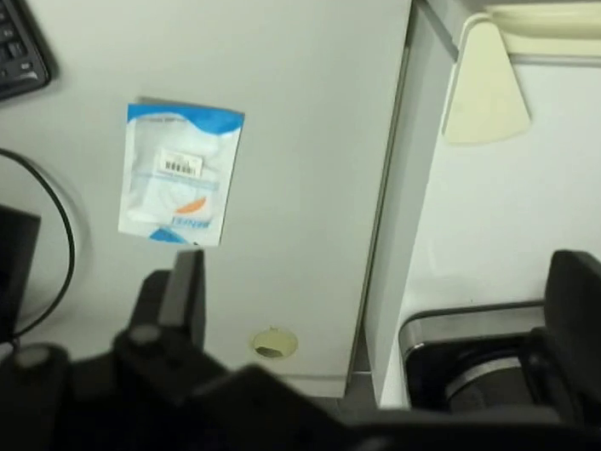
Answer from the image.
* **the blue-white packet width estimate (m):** 0.136
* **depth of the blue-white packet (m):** 0.778
